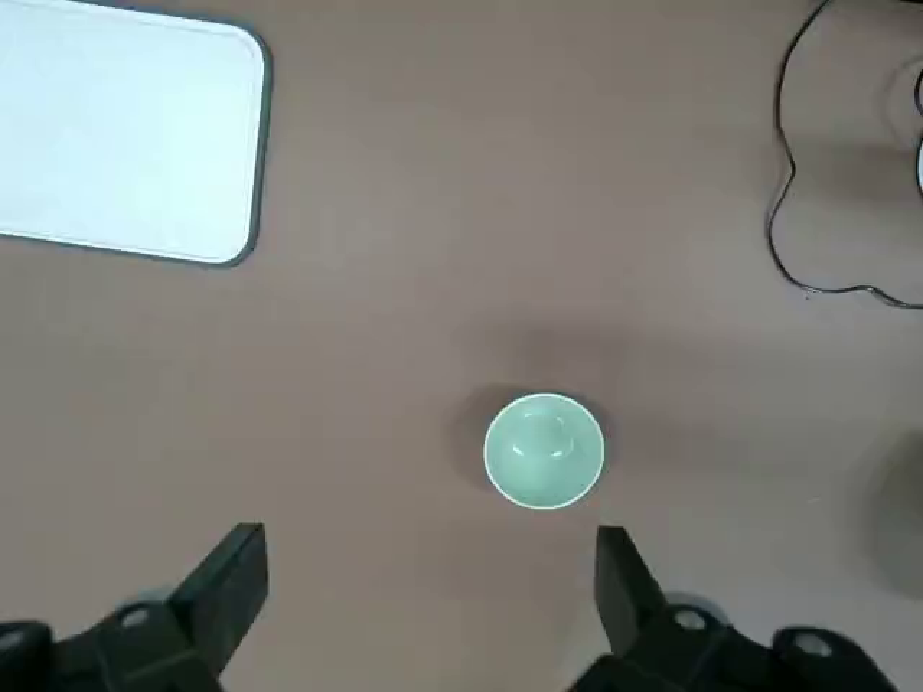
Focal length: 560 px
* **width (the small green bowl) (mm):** 121
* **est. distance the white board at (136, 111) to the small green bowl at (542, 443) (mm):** 544
